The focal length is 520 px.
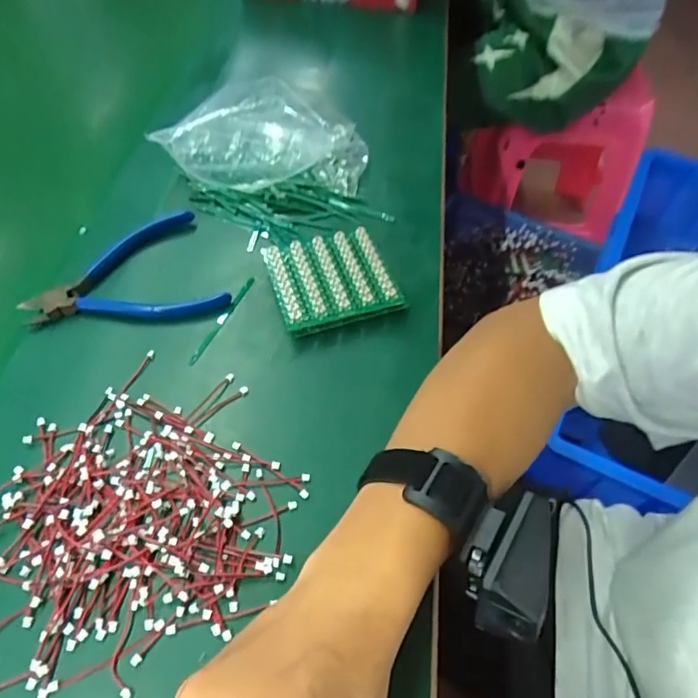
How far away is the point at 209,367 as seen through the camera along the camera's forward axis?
1.175ft

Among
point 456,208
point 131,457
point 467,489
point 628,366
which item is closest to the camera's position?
point 467,489

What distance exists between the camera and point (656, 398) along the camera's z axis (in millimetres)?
299

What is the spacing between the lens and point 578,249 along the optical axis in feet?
3.292

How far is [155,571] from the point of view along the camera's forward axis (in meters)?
0.278

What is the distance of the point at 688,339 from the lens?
0.880 feet

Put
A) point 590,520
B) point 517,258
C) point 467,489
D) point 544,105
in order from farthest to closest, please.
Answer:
point 544,105, point 517,258, point 590,520, point 467,489

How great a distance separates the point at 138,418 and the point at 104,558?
0.293ft

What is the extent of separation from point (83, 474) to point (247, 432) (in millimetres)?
98

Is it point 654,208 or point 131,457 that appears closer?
point 131,457

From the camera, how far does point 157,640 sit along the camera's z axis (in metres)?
0.263

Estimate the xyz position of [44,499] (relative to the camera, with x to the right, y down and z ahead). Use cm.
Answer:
(-17.6, 8.7, 29.8)

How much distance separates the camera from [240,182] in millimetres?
461

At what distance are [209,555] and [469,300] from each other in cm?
68.7

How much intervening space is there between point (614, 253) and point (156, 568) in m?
1.019

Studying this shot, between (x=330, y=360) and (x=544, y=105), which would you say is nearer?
(x=330, y=360)

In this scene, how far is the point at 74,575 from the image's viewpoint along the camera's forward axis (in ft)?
0.904

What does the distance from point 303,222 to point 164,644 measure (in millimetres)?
323

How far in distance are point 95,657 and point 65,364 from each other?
19.3 cm

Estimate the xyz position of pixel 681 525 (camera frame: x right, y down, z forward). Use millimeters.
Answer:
(206, 110, 320)

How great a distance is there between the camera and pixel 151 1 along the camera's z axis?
0.817 meters

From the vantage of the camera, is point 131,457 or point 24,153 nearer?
point 131,457

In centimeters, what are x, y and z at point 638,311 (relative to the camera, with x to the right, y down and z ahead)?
(16.2, -2.1, 28.9)
